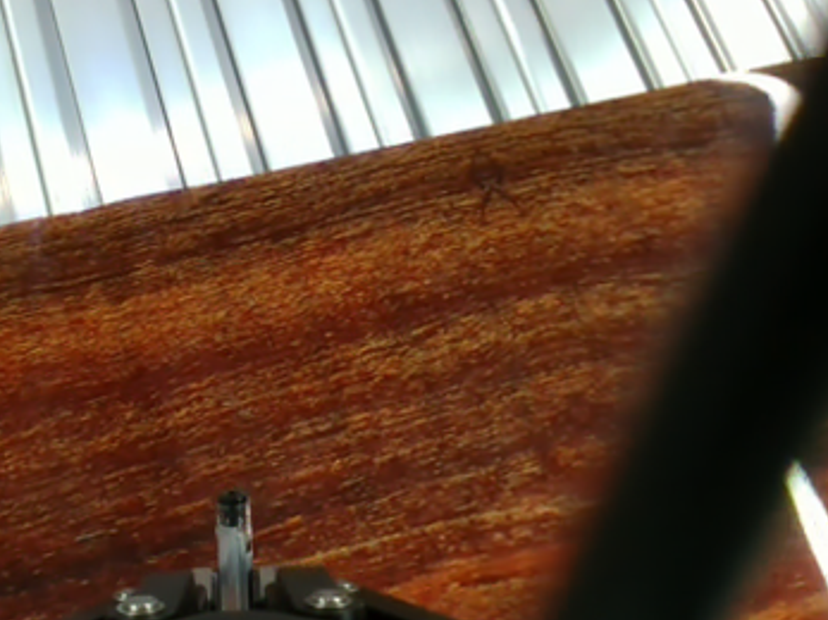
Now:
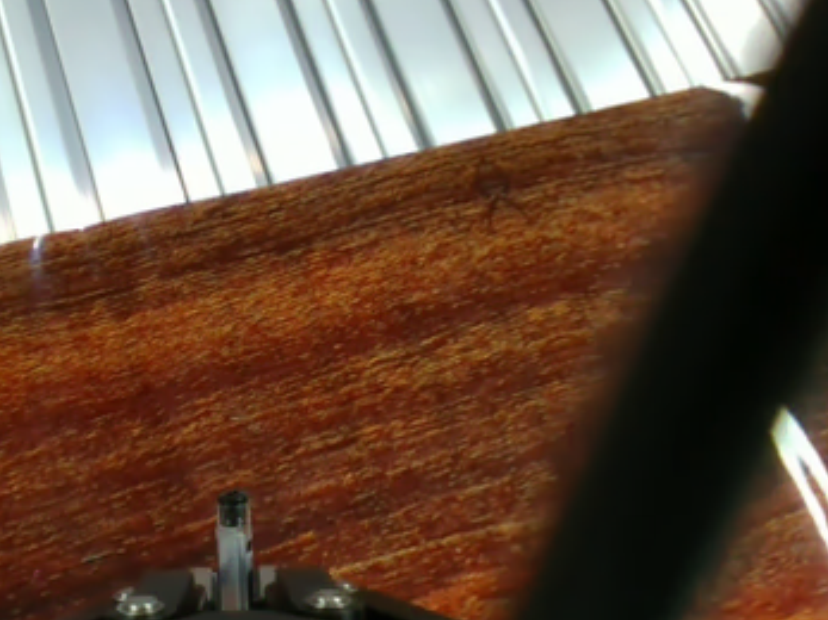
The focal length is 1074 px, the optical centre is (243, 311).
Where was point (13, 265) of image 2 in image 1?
[11, 247]
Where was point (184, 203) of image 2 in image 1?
[181, 189]
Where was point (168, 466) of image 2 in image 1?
[160, 449]
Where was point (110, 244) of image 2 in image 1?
[107, 228]
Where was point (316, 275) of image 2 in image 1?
[309, 263]
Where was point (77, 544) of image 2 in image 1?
[69, 524]
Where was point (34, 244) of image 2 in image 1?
[32, 227]
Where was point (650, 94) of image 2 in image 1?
[647, 86]
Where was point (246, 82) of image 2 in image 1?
[244, 63]
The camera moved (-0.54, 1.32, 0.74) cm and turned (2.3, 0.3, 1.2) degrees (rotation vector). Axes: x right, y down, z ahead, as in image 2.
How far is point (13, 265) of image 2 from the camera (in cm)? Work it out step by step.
In image 1: (11, 247)
Lens distortion: small
Corrected for the turn = (11, 247) rotated by (-2.3, -0.3, -1.2) degrees = (5, 295)
Parallax in y = 295 − 265 = 30 px
Pixels from centre = 295 − 311 = -16 px
Depth = (focal length × move down − pixels from centre × move ahead) ÷ parallax = (1074 × 1.32 − (-16) × 0.74) ÷ 30 = (1417.68 − (-11.84)) ÷ 30 = 1429.52 ÷ 30 = 47.7 cm
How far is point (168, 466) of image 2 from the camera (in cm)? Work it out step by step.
In image 1: (160, 449)
Lens distortion: small
Corrected for the turn = (160, 449) rotated by (-2.3, -0.3, -1.2) degrees = (157, 495)
Parallax in y = 495 − 466 = 29 px
Pixels from centre = 495 − 311 = 184 px
Depth = (focal length × move down − pixels from centre × move ahead) ÷ parallax = (1074 × 1.32 − 184 × 0.74) ÷ 29 = (1417.68 − 136.16) ÷ 29 = 1281.52 ÷ 29 = 44.2 cm
